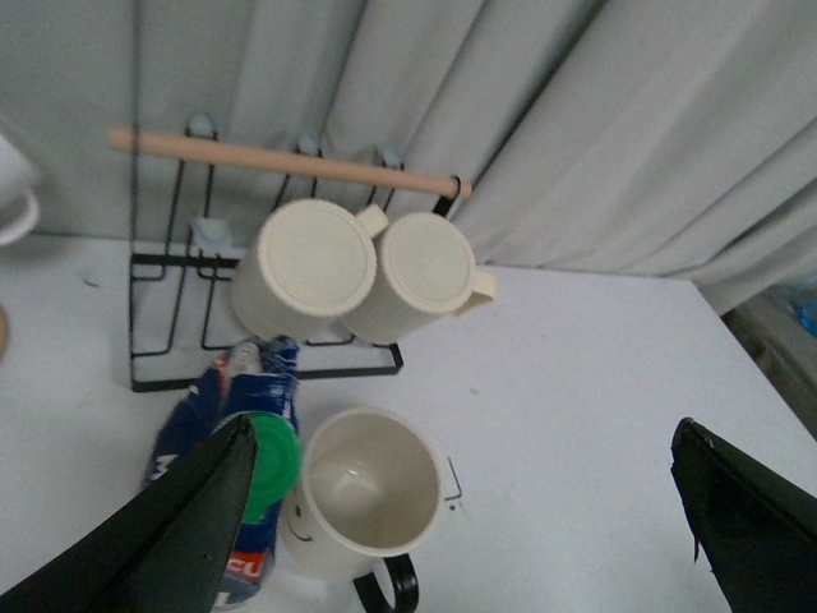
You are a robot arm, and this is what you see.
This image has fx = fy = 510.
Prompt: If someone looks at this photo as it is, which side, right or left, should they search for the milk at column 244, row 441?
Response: left

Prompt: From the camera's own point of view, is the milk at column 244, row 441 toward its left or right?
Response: left

